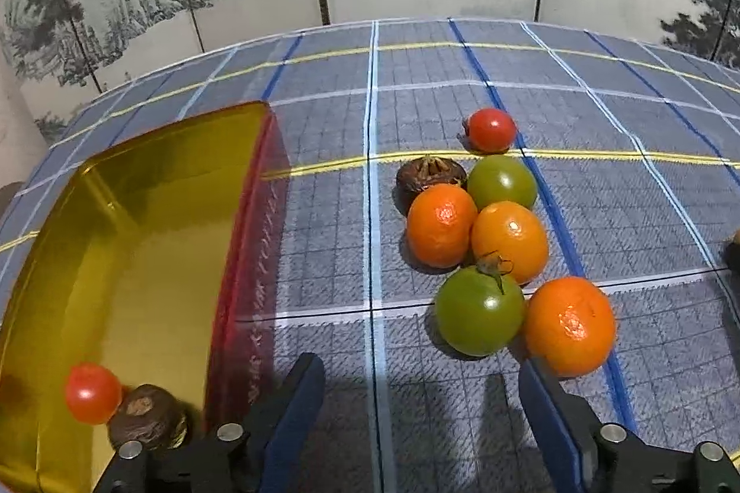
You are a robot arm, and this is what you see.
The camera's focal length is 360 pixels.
which way must the red tomato at (489, 128) travel sideways to end up centred in the photo? Format: JSON Answer: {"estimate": "left"}
Is the green tomato at (479, 318) too wide for the jaws at an opening of 47 millimetres? Format: JSON Answer: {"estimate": false}
The red tomato at (489, 128) is the goal; which way does the green tomato at (479, 318) move relative to the camera: farther or closer? Format: JSON Answer: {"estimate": "farther"}
